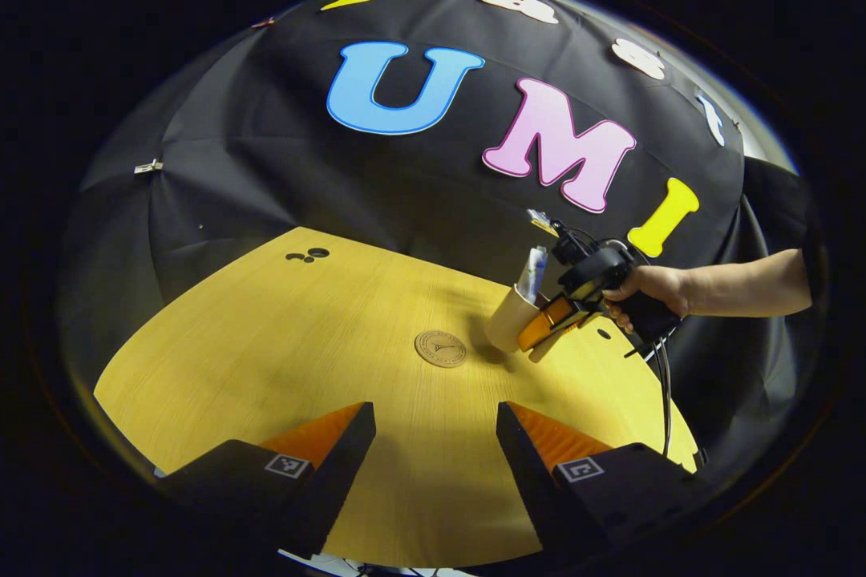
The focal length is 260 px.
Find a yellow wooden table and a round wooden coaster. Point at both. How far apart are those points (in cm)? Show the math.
Yellow wooden table: at (289, 361), depth ≈ 28.6 cm
Round wooden coaster: at (441, 348), depth ≈ 41.1 cm
Offset across the image ≈ 20.0 cm
Depth offset = 41.1 − 28.6 = 12.5 cm
Distance = √(offset across the image² + depth offset²) = √(20.0² + 12.5²) = 23.6 cm
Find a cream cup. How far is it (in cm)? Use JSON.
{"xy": [506, 322], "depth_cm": 38.6}
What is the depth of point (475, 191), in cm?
55.7
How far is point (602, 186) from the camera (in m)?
0.522
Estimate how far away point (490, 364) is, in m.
0.408
